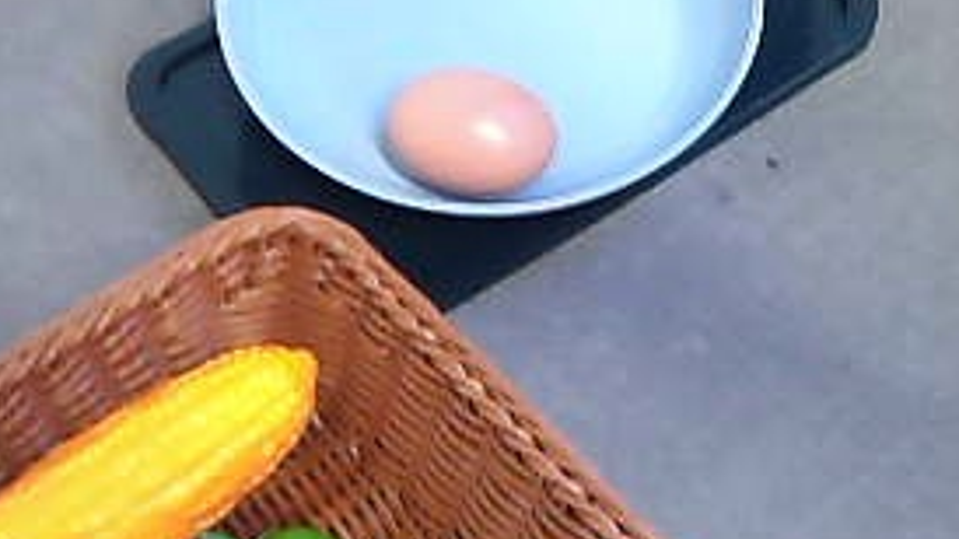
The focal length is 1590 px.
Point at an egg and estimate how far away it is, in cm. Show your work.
Position in the image: (470, 131)
Endpoints: (386, 133), (554, 133)
Span in pixels = 554 - 386 = 168 px
Actual span ≈ 6.2 cm
Depth = focal length × actual span / span in pixels = 1590 × 6.2 / 168 = 58.7 cm
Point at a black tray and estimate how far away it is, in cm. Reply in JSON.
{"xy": [820, 8], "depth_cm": 64.2}
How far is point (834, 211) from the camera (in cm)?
58.9
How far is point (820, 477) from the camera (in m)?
0.526
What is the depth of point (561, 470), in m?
0.461
